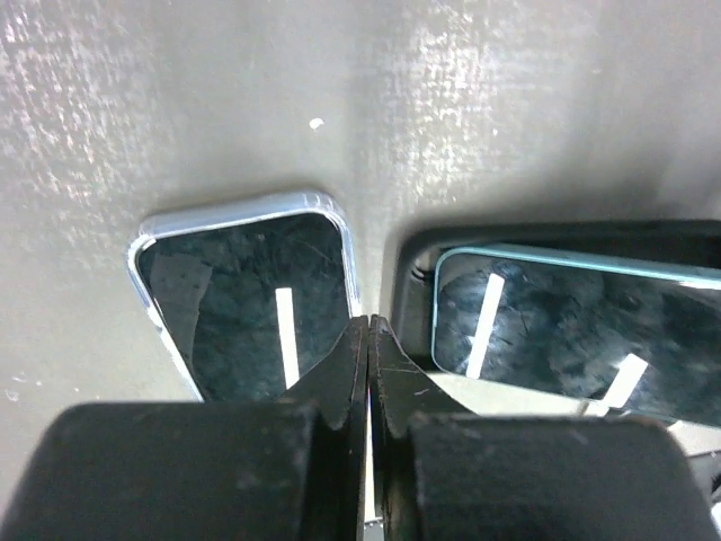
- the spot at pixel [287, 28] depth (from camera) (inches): 5
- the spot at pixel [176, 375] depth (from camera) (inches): 8
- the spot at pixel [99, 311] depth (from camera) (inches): 6
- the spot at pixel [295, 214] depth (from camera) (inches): 6
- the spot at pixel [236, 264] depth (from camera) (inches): 6
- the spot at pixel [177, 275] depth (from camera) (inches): 6
